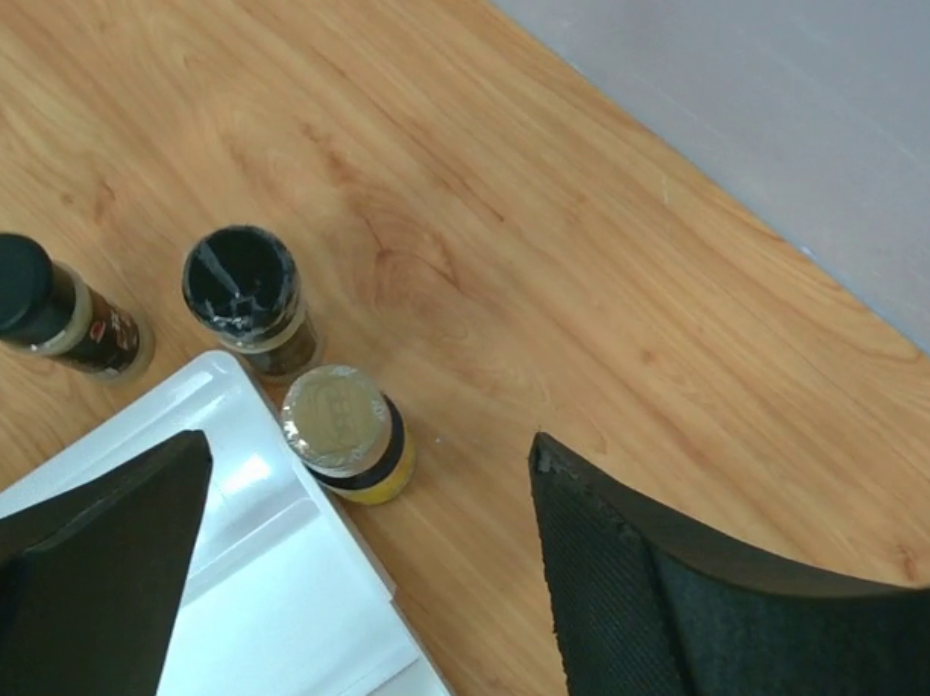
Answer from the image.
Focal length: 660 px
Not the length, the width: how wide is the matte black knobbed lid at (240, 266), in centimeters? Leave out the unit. 4.0
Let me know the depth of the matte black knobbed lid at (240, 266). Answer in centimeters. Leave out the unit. 23.3
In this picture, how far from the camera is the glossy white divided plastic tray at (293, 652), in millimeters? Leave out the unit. 299
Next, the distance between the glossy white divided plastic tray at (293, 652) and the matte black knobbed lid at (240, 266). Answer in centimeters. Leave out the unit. 18.1
